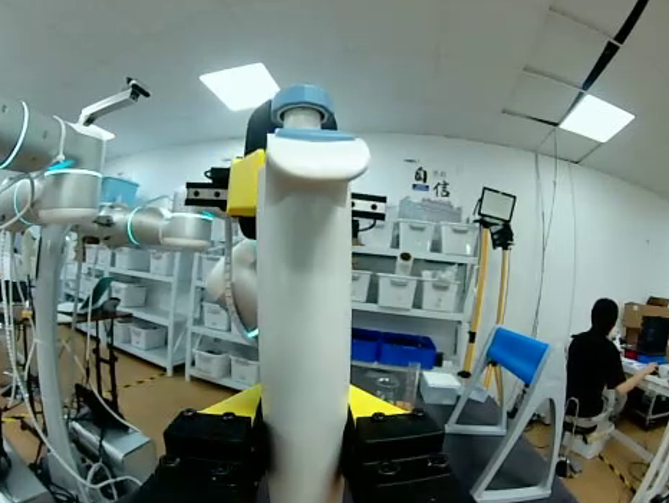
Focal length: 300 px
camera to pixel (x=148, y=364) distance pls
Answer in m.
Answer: 2.561m
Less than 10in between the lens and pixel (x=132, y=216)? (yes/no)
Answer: no
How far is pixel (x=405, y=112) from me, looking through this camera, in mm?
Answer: 2491mm
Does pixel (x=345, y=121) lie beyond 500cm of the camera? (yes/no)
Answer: no
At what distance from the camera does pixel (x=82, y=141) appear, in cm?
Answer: 37.6cm
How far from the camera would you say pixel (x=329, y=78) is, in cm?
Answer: 214.0cm
